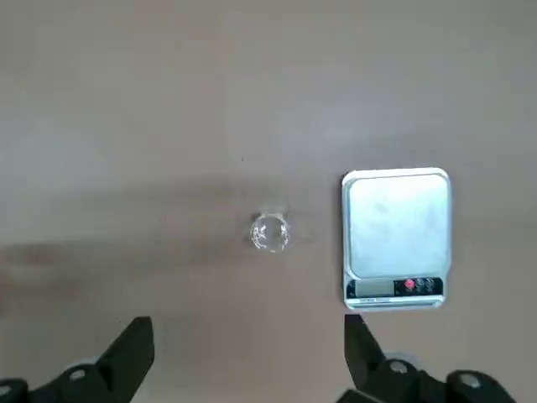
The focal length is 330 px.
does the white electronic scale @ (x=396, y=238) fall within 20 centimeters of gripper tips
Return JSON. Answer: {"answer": false}
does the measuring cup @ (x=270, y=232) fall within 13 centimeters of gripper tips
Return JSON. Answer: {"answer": false}
